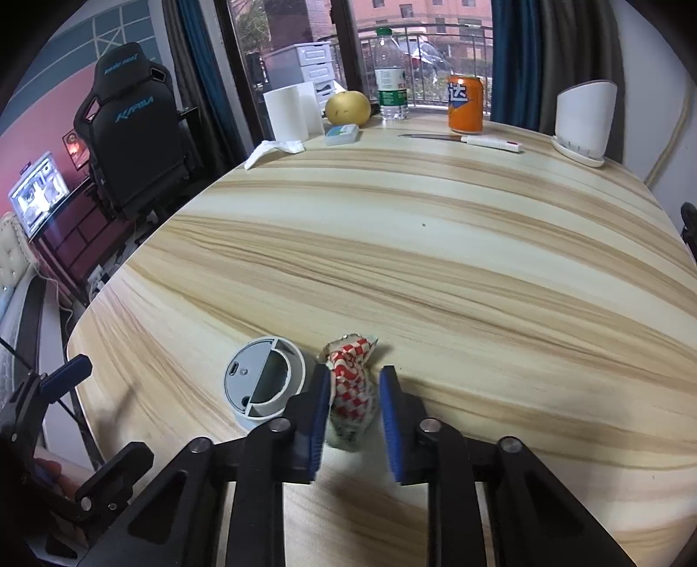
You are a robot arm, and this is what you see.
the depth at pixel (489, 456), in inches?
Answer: The depth is 2.6 in.
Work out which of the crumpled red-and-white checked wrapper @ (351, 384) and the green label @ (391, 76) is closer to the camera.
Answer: The crumpled red-and-white checked wrapper, it seems.
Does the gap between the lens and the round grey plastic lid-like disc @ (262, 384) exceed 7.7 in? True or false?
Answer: False
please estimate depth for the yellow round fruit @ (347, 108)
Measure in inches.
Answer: The yellow round fruit @ (347, 108) sits about 15.8 in away.
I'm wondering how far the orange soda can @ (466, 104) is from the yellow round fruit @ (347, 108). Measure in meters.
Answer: About 0.214 m.
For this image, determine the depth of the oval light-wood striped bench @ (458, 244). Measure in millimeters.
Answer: Looks like 193 mm.
